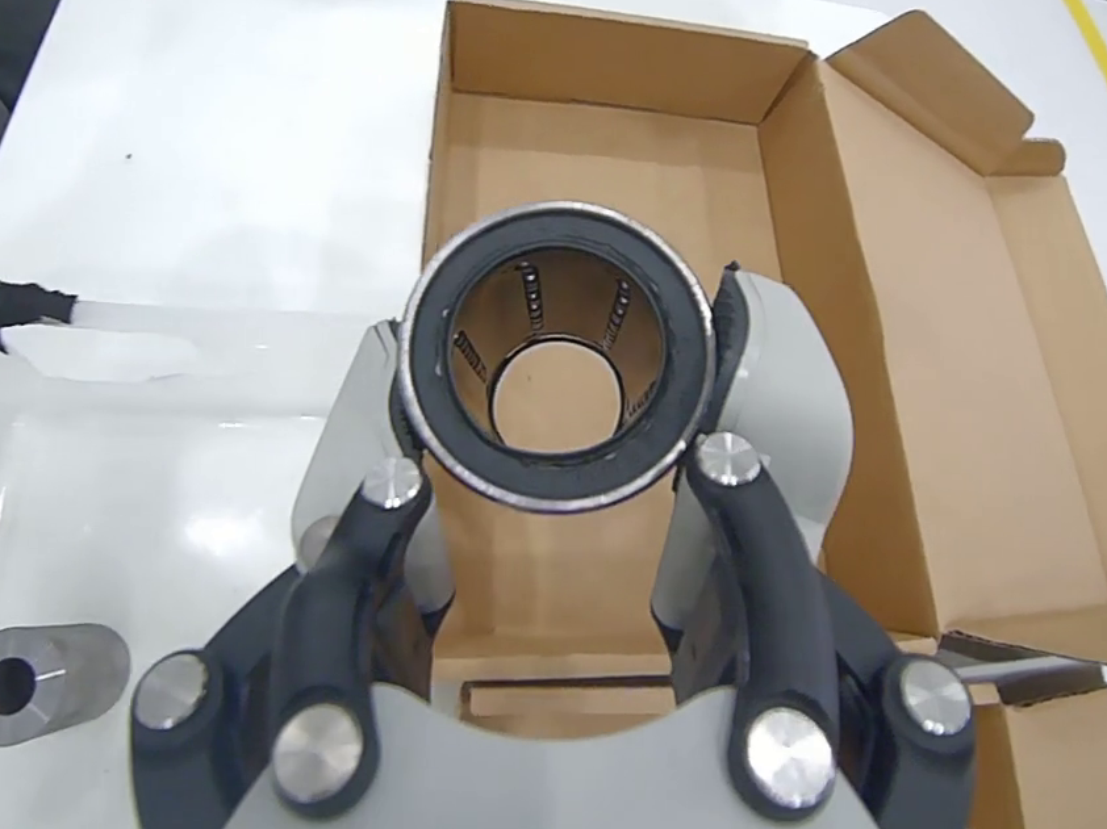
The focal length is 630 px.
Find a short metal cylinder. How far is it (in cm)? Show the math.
Pixel: (28, 682)
Opposite edges: (37, 626), (44, 735)
Size in pixels = √((44 - 37)² + (735 - 626)²) = 109 px
True size ≈ 3.6 cm
Depth = focal length · true size / size in pixels = 630 · 3.6 / 109 = 20.8 cm
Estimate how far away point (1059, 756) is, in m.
0.245
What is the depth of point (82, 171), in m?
0.327
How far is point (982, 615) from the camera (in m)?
0.263
